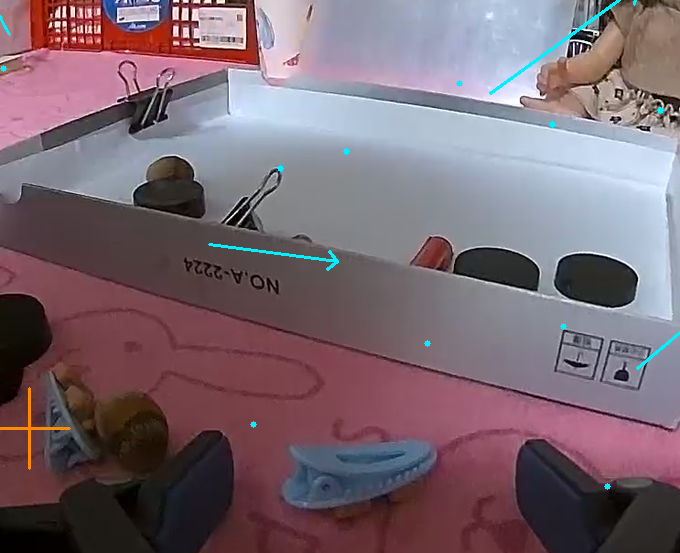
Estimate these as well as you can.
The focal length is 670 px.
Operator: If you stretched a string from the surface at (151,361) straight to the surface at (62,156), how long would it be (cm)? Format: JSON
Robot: {"answer_cm": 16.5}
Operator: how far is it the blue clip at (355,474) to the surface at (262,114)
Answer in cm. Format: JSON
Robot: {"answer_cm": 33.4}
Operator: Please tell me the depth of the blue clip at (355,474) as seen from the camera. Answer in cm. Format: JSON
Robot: {"answer_cm": 15.4}
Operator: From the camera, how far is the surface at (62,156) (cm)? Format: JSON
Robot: {"answer_cm": 32.5}
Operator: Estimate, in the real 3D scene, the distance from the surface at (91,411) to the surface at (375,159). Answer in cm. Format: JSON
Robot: {"answer_cm": 24.9}
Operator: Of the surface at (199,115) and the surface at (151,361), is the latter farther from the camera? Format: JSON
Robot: {"answer": false}
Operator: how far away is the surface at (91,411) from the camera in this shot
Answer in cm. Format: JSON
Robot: {"answer_cm": 16.8}
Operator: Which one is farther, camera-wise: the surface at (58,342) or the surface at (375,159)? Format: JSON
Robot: {"answer": "surface at (375,159)"}
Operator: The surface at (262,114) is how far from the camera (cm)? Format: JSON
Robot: {"answer_cm": 44.5}
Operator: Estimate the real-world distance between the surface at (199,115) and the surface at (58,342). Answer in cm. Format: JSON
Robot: {"answer_cm": 24.6}
